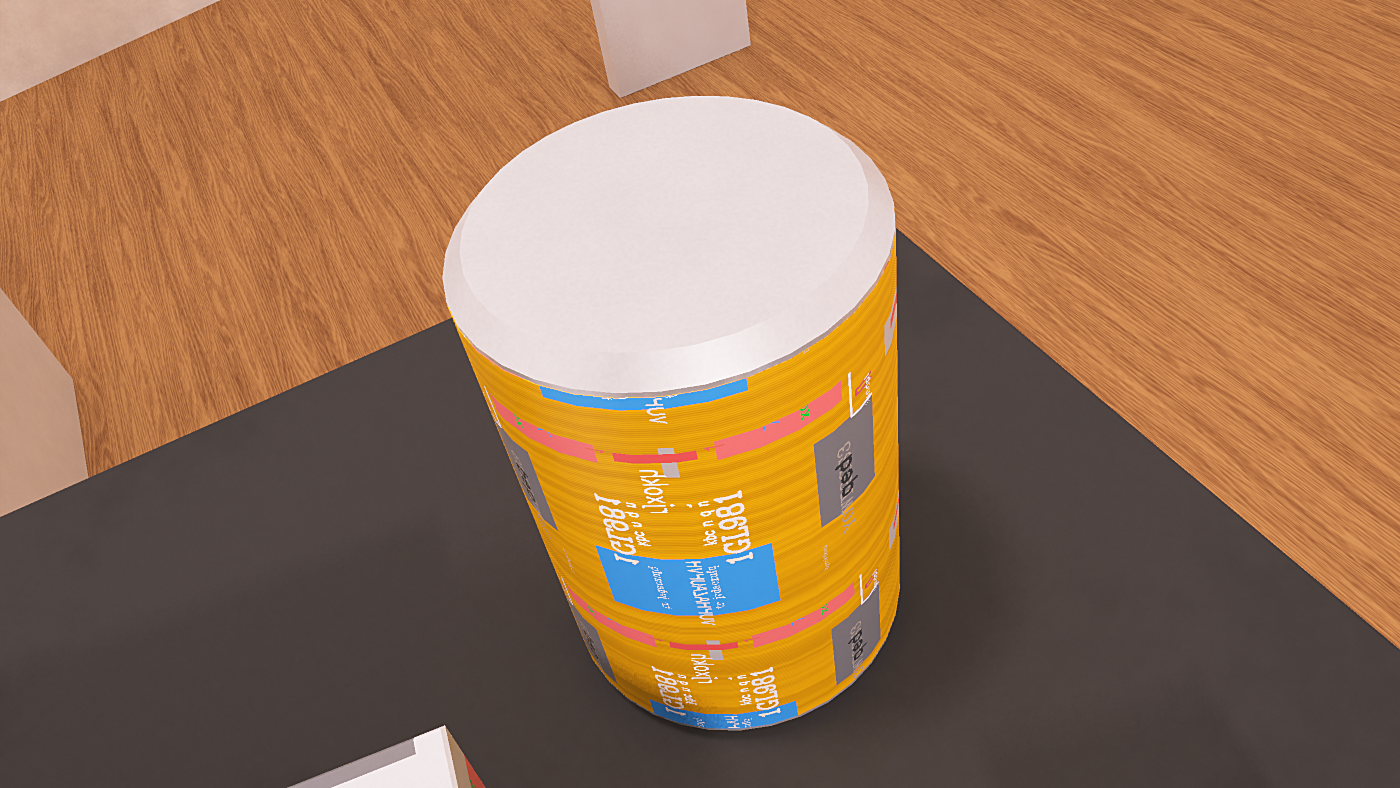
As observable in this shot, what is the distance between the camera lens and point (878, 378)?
17.7 centimetres

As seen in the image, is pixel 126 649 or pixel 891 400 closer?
pixel 891 400

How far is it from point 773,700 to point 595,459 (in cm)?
7.9

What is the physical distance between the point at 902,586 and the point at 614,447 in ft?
0.361

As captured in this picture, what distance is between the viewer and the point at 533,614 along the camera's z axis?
257mm

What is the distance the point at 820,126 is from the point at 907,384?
0.120 m

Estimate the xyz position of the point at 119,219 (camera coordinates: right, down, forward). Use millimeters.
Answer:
(-1143, -344, 2147)

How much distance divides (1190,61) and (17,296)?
2208 millimetres

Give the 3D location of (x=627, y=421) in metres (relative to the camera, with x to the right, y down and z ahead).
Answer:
(-0.010, 0.004, 0.157)

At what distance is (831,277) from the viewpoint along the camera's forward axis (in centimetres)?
15.8

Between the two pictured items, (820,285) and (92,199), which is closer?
(820,285)

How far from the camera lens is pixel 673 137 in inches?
7.42

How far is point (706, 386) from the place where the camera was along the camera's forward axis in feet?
0.500

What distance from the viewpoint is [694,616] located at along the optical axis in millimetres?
194

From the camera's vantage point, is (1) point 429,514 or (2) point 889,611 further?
(1) point 429,514

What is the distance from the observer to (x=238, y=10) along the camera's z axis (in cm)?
274.5

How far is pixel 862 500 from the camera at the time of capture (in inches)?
7.51
